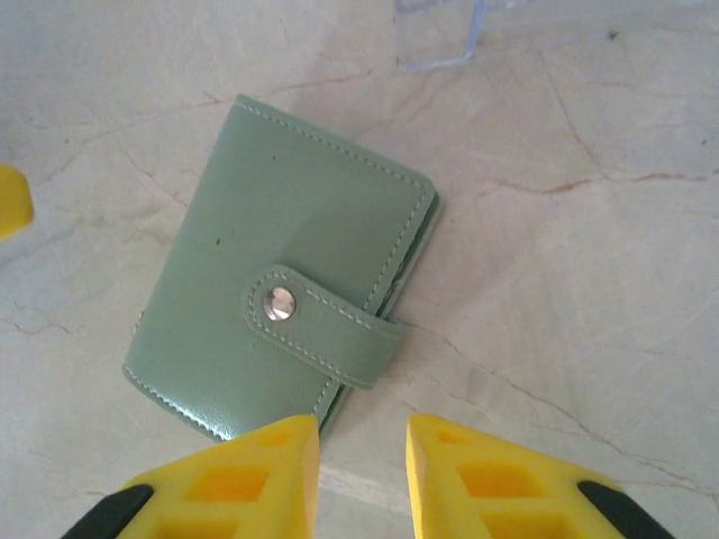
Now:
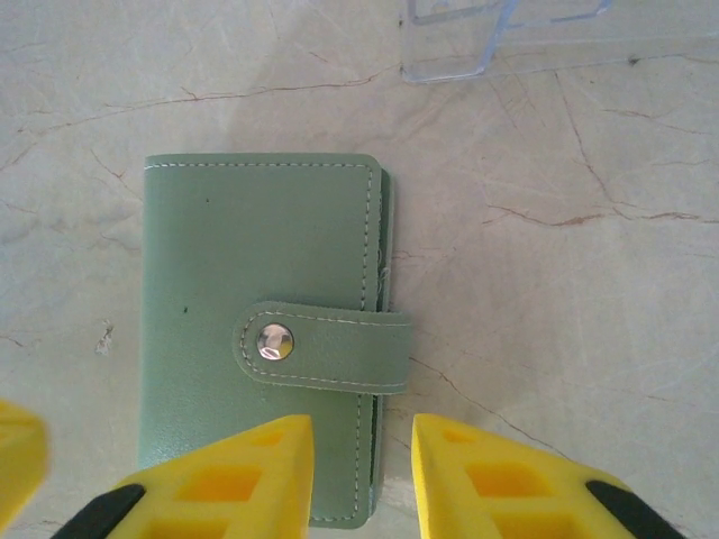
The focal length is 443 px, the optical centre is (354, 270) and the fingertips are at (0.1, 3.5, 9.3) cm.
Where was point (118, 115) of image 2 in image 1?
[150, 121]
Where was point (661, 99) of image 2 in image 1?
[641, 68]
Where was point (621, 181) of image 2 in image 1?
[608, 147]
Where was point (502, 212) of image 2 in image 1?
[496, 184]
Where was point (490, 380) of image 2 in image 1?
[491, 342]
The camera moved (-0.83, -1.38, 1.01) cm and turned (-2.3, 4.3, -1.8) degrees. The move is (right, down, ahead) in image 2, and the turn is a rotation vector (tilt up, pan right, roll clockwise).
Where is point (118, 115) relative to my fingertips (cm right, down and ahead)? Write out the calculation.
Match in image 1: (150, 121)
Lens distortion: small
Corrected for the turn = (150, 121) rotated by (2.3, -4.3, 1.8) degrees = (110, 87)
Shift in y = 87 − 115 = -28 px
Pixels from centre = 87 − 270 = -183 px
Depth = (focal length × move down − pixels from centre × move ahead) ÷ shift = (443 × (-1.38) − (-183) × 1.01) ÷ (-28) = (-611.34 − (-184.83)) ÷ (-28) = -426.51 ÷ (-28) = 15.2 cm
Right of the camera = (x − centre x) × depth ÷ focal length = (118 − 354) × 15.2 ÷ 443 = -8.1 cm
Down from the camera = (y − centre y) × depth ÷ focal length = (115 − 270) × 15.2 ÷ 443 = -5.3 cm
From the fingertips = (right, down, depth) − fingertips = (-8.1, -5.3, 15.2) − (0.1, 3.5, 9.3) = (-8.2, -8.8, 5.9) cm
Between the fingers? no
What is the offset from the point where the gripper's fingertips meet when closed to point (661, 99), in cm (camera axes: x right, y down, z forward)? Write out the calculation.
Match in image 1: (641, 68)
Lens distortion: small
Corrected for the turn = (641, 68) rotated by (2.3, -4.3, 1.8) degrees = (607, 64)
Shift in x = 607 − 661 = -54 px
Pixels from centre = 607 − 354 = 253 px
Depth = (focal length × move right − pixels from centre × move ahead) ÷ shift = (443 × (-0.83) − 253 × 1.01) ÷ (-54) = (-367.69 − 255.53) ÷ (-54) = -623.22 ÷ (-54) = 11.5 cm
Right of the camera ≈ 8.1 cm
Down from the camera ≈ -4.6 cm
From the fingertips = (right, down, depth) − fingertips = (8.1, -4.6, 11.5) − (0.1, 3.5, 9.3) = (8.0, -8.1, 2.2) cm
Between the fingers? no
